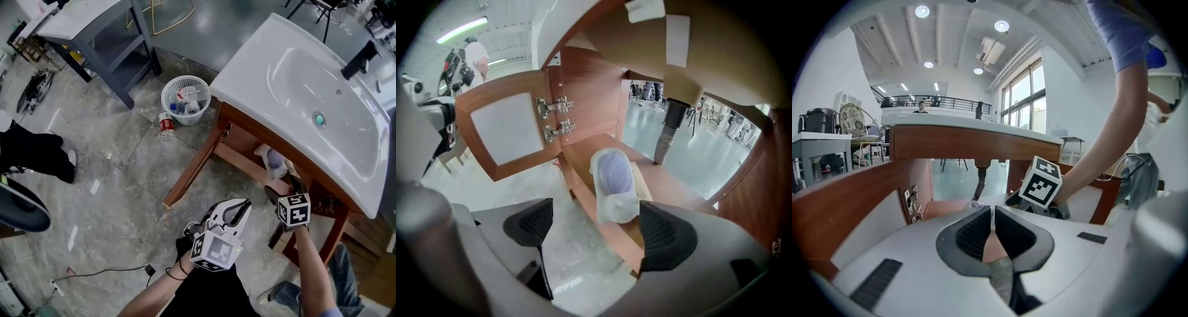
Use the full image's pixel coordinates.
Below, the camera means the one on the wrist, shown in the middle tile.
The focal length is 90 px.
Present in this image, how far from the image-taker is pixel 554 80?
208 mm

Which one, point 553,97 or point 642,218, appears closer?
point 642,218

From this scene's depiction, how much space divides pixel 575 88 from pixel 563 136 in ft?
0.57

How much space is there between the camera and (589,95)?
0.31 meters

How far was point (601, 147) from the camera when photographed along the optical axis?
14.10 inches

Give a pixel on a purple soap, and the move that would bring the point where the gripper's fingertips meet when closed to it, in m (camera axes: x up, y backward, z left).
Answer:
[613,186], offset (-0.005, -0.066, -0.043)

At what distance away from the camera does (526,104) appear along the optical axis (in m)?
0.20

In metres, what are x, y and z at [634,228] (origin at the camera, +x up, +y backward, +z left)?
(-0.148, -0.157, -0.082)

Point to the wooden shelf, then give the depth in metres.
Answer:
[678,186], 0.220 metres

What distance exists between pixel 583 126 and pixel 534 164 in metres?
0.23

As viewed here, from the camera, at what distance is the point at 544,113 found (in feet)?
0.77

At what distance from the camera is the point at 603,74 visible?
28.4cm

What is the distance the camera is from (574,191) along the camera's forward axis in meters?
0.55

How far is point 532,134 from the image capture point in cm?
24.9

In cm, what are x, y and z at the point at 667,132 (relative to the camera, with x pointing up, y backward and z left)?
(5.4, -17.6, -16.1)

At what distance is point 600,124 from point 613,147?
0.426 ft

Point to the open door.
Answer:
(508, 133)

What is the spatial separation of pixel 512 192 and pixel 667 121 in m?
1.06

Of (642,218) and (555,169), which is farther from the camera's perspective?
(555,169)
